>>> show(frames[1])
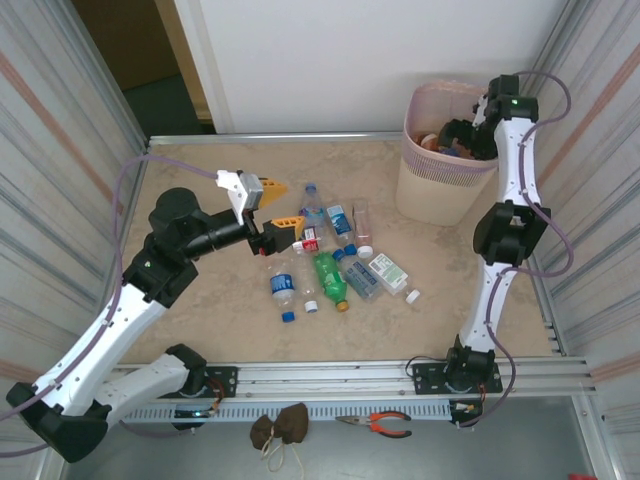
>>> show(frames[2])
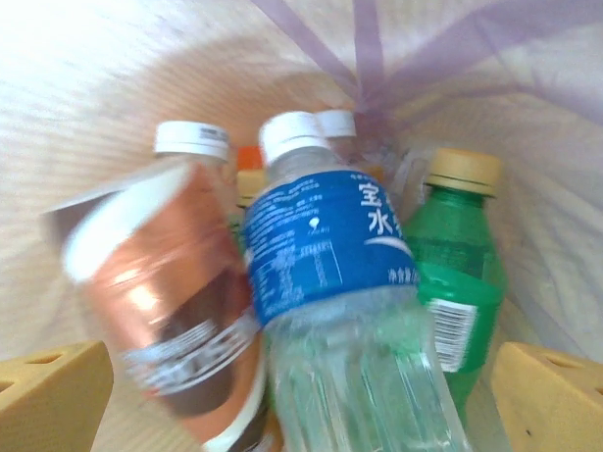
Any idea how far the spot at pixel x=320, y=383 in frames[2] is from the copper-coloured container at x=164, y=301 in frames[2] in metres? 0.055 m
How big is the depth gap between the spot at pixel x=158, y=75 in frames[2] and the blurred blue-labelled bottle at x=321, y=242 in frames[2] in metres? 0.053 m
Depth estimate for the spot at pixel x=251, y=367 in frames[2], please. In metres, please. 0.142 m
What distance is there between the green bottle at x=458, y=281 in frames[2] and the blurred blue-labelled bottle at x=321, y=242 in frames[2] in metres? 0.075 m
